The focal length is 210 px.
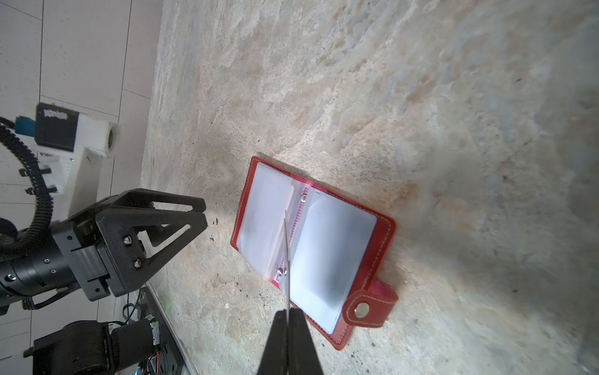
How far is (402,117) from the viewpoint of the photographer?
0.144 m

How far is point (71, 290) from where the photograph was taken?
0.671 ft

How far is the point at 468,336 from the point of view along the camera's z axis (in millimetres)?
118

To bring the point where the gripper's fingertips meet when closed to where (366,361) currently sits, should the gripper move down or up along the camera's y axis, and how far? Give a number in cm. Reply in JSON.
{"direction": "down", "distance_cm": 5.9}

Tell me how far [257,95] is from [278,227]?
146 millimetres

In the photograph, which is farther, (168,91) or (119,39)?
(119,39)

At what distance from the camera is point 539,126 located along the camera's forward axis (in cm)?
10.4

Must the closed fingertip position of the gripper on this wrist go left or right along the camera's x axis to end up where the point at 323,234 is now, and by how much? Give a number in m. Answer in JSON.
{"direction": "right", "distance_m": 0.030}

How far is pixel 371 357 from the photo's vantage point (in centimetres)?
15.3

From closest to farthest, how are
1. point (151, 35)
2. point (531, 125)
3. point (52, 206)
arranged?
point (531, 125) < point (52, 206) < point (151, 35)

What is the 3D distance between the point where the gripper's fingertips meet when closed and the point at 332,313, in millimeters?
89

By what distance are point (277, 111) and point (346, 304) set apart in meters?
0.181

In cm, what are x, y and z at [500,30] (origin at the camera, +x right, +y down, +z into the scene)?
(11.4, -8.7, 11.4)

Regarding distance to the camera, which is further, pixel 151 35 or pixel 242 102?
pixel 151 35

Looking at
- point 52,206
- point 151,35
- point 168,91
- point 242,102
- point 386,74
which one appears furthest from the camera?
point 151,35

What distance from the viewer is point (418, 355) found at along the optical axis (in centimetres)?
13.4

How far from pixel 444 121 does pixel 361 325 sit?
0.416ft

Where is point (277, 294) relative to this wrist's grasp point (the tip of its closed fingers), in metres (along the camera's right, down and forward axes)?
(-0.010, 0.037, 0.121)

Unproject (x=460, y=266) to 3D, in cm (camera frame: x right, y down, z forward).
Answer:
(10.0, 3.4, 12.2)

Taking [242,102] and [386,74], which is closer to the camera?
[386,74]

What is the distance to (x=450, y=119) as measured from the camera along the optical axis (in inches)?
4.97

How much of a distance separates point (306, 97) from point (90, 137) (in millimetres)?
201

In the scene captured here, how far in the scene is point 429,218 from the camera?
132mm

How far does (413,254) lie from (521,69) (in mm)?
107

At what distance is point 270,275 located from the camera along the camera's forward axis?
208mm

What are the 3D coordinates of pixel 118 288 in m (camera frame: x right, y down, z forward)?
(-0.153, 0.072, 0.189)

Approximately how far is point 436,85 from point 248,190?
18.2 centimetres
